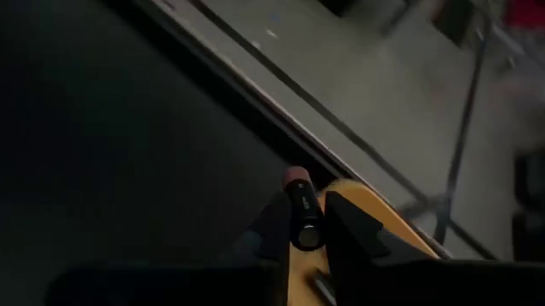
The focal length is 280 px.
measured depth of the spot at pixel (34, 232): 17 centimeters.
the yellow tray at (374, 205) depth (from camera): 20 centimeters.
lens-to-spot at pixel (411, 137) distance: 175 centimeters.
